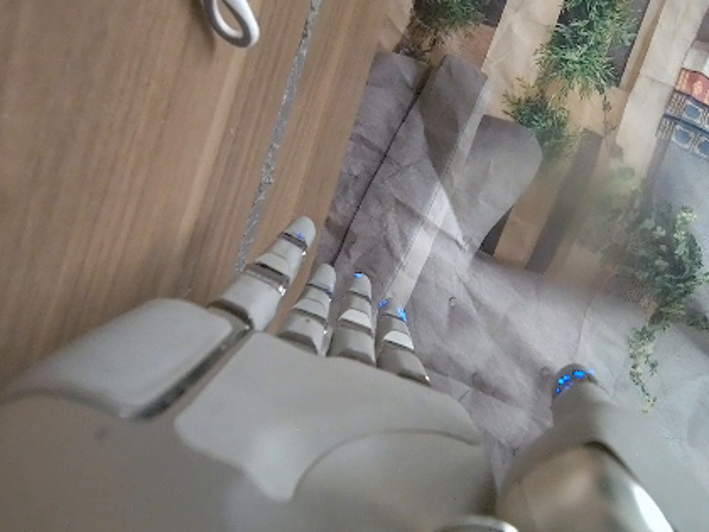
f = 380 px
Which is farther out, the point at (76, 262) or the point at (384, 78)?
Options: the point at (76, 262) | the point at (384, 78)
the point at (384, 78)
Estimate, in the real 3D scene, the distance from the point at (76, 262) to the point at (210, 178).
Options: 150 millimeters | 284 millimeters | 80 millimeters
80 millimeters
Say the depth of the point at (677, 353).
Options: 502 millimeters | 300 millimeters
502 millimeters
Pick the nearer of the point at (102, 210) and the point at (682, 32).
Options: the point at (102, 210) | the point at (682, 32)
the point at (102, 210)
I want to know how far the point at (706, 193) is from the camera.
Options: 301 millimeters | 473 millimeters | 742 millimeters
473 millimeters
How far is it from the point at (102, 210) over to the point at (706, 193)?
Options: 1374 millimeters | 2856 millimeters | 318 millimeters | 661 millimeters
661 millimeters
